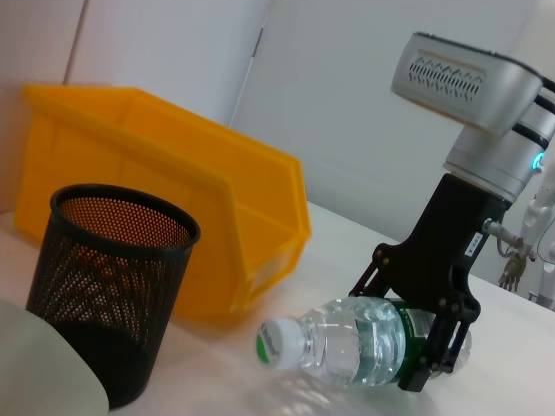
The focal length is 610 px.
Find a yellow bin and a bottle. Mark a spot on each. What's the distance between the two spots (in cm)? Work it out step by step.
Yellow bin: pixel (125, 137), depth ≈ 44.0 cm
Bottle: pixel (354, 341), depth ≈ 41.7 cm
Difference in the image plane ≈ 21.6 cm
Depth difference = 44.0 − 41.7 = 2.3 cm
Total distance = √(difference in the image plane² + depth difference²) = √(21.6² + 2.3²) = 21.7 cm
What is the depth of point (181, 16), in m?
0.67
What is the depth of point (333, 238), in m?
0.75
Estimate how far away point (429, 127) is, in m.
0.84
